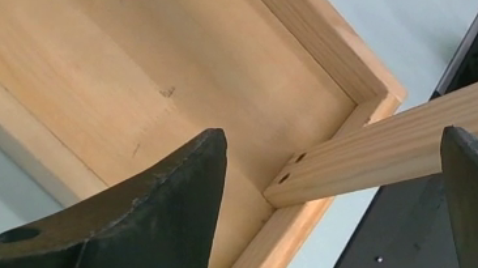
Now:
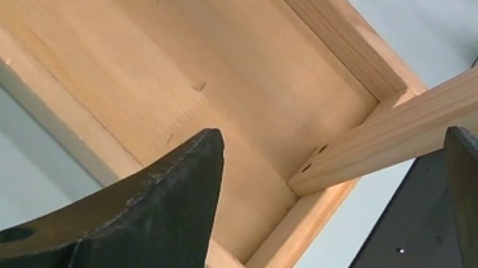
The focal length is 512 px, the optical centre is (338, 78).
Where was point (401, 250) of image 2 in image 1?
[379, 259]
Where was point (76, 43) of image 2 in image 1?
[29, 46]
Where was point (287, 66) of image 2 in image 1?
[262, 68]
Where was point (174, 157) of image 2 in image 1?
on the gripper
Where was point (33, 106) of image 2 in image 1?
out of view
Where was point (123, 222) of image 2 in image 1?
on the gripper
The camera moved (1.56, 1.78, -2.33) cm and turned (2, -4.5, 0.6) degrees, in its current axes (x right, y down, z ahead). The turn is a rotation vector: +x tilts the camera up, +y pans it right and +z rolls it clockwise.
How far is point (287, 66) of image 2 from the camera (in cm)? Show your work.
Same point in image 1: (262, 68)
Lens distortion: small
Without the rotation = (262, 68) rotated by (-2, 4.5, -0.6) degrees = (303, 86)
Parallax in y = 86 − 66 = 20 px
Pixels from centre = 86 − 78 = 8 px
Depth = (focal length × move down − pixels from centre × move ahead) / parallax = (512 × 1.78 − 8 × (-2.33)) / 20 = (911.36 − (-18.64)) / 20 = 930 / 20 = 46.5 cm
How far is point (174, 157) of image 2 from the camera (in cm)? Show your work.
Same point in image 1: it moves with the camera, so can't triangulate
Estimated depth ≈ 11.9 cm
